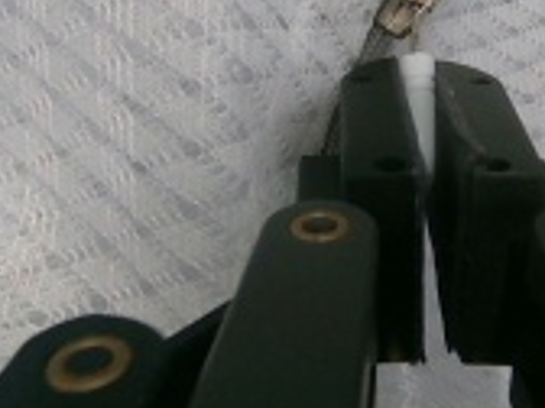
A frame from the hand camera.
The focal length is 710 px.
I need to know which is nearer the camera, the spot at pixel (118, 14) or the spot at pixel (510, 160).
spot at pixel (510, 160)
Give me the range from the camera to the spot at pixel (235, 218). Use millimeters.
129
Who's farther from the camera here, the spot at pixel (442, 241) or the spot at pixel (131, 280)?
spot at pixel (131, 280)
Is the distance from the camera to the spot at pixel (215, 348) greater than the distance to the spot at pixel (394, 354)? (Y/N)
N
